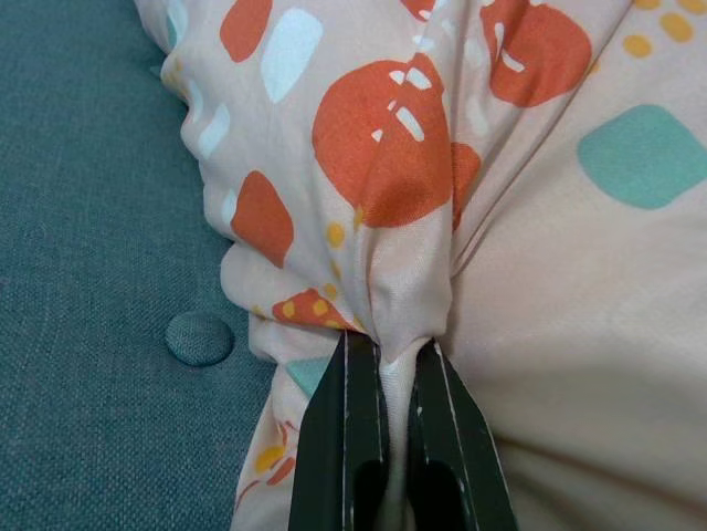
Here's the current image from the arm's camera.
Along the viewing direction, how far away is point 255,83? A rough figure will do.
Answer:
0.11 metres
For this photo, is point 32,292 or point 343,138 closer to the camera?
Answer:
point 343,138
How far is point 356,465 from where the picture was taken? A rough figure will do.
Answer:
0.07 metres
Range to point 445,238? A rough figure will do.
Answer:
0.09 metres
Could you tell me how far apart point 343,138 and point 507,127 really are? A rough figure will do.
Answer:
0.04 metres
